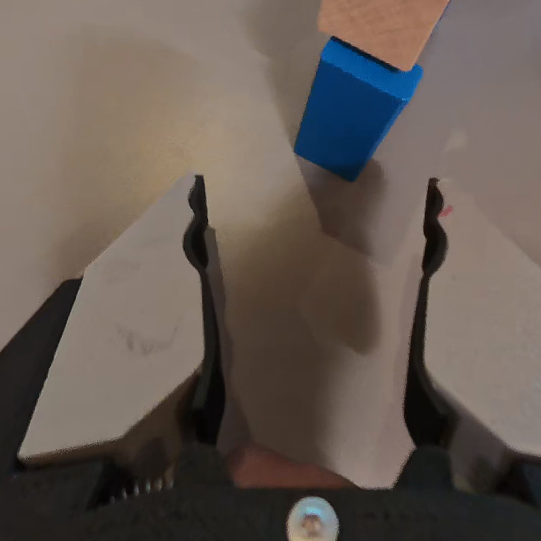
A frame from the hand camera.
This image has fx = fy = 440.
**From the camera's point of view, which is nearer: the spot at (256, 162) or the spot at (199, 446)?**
the spot at (199, 446)

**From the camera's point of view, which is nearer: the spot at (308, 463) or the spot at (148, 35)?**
the spot at (308, 463)

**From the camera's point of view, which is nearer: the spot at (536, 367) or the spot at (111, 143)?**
the spot at (536, 367)

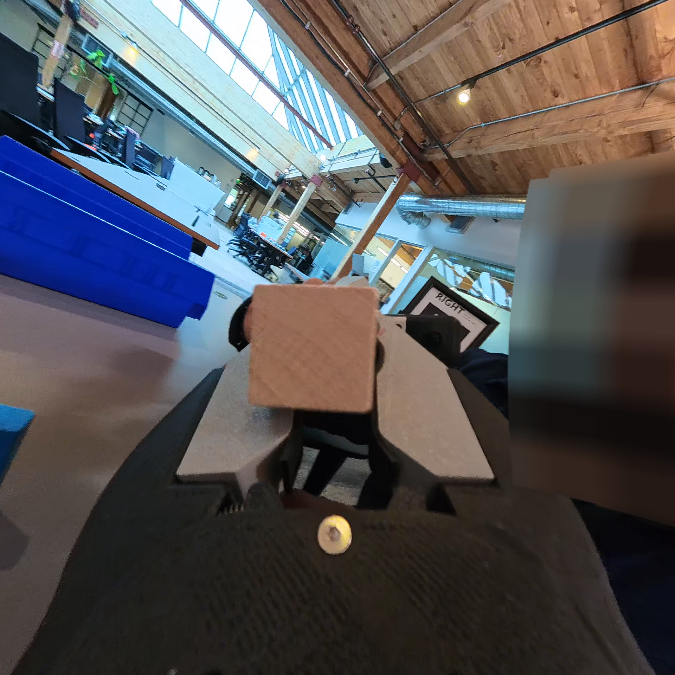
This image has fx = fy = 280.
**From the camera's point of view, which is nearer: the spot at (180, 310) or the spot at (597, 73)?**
the spot at (180, 310)

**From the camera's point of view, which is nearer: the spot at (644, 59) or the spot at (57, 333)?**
the spot at (57, 333)

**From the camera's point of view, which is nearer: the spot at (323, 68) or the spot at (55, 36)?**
the spot at (323, 68)

